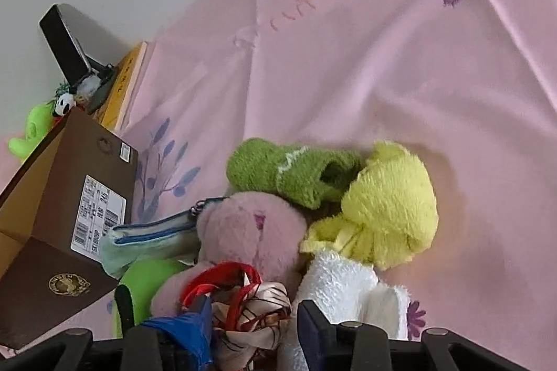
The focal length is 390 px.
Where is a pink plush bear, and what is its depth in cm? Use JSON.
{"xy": [254, 230], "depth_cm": 22.3}
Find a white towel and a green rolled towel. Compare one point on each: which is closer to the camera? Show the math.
White towel: pixel (339, 288), depth: about 19.6 cm
Green rolled towel: pixel (286, 170), depth: about 23.5 cm
Compare the depths: 19.6 < 23.5
Answer: white towel
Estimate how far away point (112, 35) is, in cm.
71.2
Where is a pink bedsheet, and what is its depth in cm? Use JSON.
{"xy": [495, 89], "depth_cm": 20.8}
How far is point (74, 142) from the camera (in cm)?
38.5
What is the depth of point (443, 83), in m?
0.238
